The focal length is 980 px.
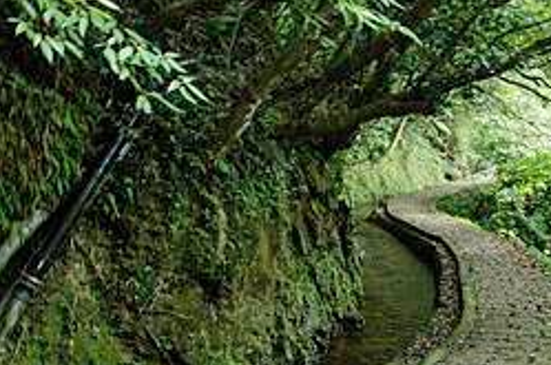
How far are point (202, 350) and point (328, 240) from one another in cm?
450

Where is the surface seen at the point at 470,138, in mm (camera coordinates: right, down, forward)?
(6936, -1568, 34834)

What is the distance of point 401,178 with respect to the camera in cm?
3213

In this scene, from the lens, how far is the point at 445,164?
117 feet

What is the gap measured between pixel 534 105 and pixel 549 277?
46.3 ft

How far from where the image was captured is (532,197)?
21596mm

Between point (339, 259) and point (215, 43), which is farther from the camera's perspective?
point (339, 259)

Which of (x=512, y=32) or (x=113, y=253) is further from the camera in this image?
(x=512, y=32)

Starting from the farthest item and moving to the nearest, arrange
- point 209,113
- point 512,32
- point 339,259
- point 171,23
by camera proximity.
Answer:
point 339,259, point 512,32, point 209,113, point 171,23

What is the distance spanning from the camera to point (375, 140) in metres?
24.1

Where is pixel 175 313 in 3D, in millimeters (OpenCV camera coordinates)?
(-917, 1208, 9049)

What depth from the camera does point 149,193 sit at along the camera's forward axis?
895cm

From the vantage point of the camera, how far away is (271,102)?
1082cm

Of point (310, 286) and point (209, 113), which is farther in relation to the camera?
point (310, 286)

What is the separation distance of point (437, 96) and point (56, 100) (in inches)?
193

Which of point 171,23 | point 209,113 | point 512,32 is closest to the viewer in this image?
point 171,23

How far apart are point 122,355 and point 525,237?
13810 millimetres

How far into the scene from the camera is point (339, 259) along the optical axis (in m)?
13.7

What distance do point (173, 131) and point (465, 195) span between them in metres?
19.4

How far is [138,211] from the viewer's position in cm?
882

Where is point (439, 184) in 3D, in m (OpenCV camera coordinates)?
(5.72, 0.08, 34.05)

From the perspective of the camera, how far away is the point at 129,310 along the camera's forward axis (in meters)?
8.61

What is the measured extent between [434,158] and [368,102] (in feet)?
77.2
